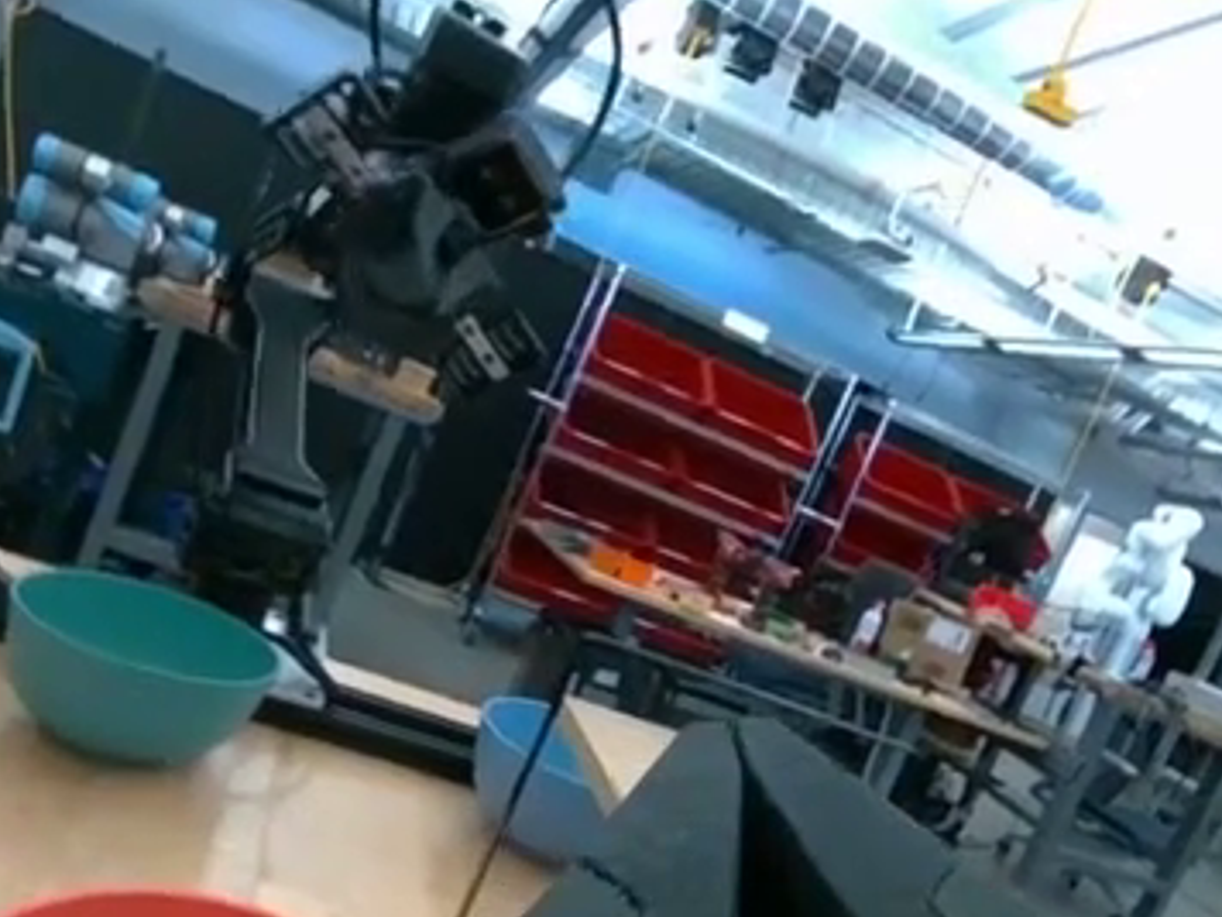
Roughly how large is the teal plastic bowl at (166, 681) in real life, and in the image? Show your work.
Real span ≈ 13.2 cm
Edges: (3, 640), (256, 703)
Span in pixels = √((256 − 3)² + (703 − 640)²) = 261 px
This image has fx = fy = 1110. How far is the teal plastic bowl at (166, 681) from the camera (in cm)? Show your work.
Depth = focal length × real span ÷ span in pixels = 1110 × 13.2 ÷ 261 = 56.1 cm
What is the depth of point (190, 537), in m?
0.717
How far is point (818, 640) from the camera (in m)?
3.559
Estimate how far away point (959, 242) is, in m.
4.859
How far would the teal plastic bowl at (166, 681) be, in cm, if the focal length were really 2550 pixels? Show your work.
Depth = focal length × real span ÷ span in pixels = 2550 × 13.2 ÷ 261 = 129.0 cm
